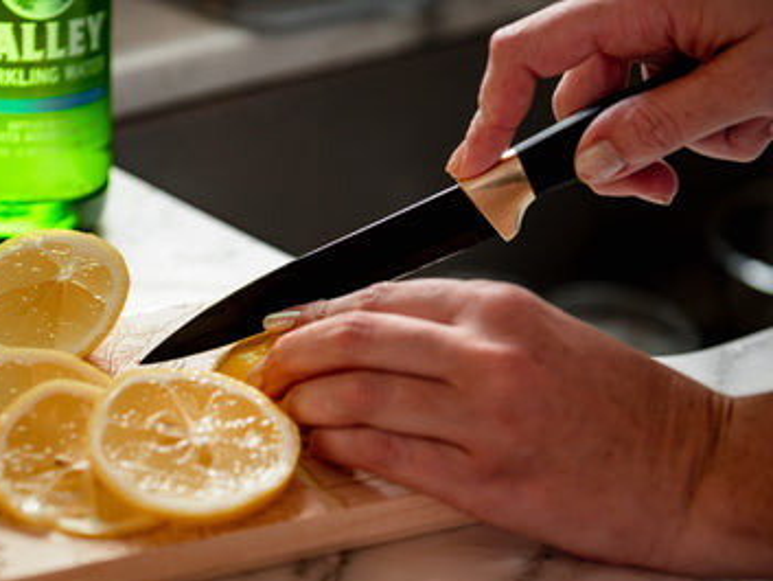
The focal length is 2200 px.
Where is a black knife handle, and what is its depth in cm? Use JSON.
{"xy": [570, 130], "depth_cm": 74.1}
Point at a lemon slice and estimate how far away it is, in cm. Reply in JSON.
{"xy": [191, 443], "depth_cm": 67.3}
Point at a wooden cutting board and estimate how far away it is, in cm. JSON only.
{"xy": [47, 566], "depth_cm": 63.5}
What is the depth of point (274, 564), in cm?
66.7
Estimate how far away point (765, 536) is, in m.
0.659
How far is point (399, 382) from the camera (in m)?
0.676
